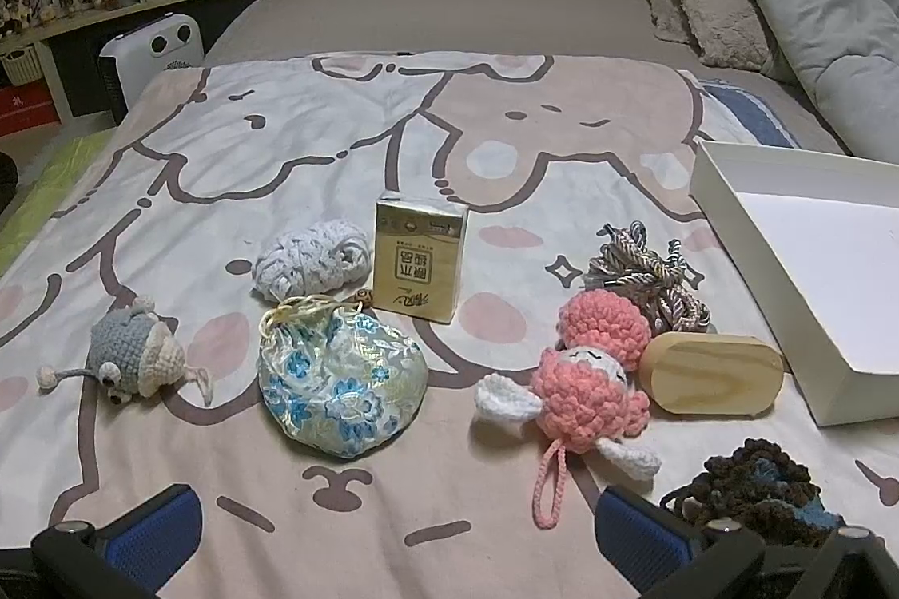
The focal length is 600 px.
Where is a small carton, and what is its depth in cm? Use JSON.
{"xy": [419, 235], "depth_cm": 35.1}
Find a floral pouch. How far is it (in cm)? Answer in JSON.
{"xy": [340, 379], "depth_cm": 31.4}
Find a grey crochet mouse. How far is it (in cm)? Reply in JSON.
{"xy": [135, 354], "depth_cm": 31.7}
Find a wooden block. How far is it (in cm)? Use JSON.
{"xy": [721, 375], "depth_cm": 30.7}
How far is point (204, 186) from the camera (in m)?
0.51
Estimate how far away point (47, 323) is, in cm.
37.8
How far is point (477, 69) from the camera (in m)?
0.66
